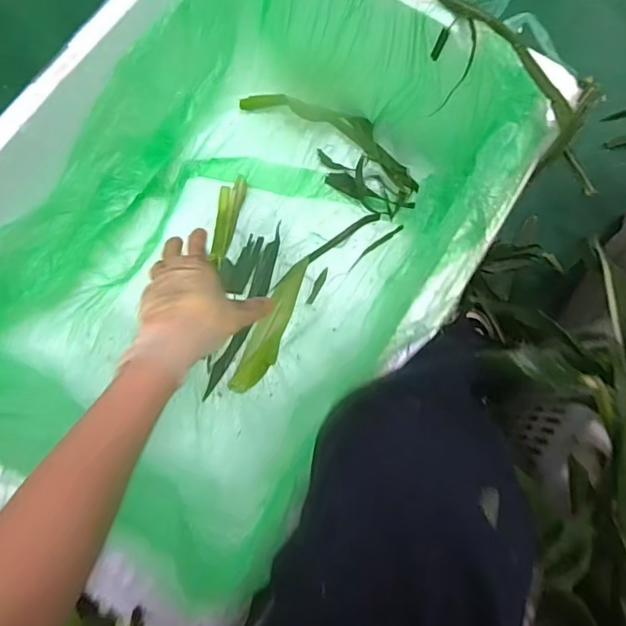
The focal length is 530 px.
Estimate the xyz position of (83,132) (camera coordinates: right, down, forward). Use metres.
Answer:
(-0.248, -0.199, 0.546)

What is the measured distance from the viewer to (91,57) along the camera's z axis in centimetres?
49.8

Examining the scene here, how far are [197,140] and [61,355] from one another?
354 mm

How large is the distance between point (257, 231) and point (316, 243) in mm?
86

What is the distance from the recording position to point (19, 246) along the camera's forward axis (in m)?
0.567

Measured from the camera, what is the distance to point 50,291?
653 mm

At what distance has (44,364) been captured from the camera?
70.9 centimetres

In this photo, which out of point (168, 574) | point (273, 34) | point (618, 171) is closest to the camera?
point (168, 574)

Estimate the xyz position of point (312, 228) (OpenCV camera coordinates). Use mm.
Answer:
(-2, -129, 753)

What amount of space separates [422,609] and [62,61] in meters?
0.532

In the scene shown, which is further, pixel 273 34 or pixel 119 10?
pixel 273 34

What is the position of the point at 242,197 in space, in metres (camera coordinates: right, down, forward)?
(-0.104, -0.176, 0.756)

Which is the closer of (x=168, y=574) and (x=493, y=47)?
(x=168, y=574)

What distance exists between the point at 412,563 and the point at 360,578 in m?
0.036

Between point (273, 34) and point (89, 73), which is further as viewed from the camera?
point (273, 34)

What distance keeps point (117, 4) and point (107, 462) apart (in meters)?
0.432

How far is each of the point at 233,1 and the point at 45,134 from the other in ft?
0.972

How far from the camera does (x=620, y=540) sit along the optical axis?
1.167 ft

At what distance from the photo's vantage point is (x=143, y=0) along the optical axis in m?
0.505

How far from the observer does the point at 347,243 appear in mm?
750

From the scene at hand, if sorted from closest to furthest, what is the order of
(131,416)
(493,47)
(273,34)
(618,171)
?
1. (131,416)
2. (493,47)
3. (273,34)
4. (618,171)

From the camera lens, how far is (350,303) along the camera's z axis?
747 millimetres

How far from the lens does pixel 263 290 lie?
2.425ft
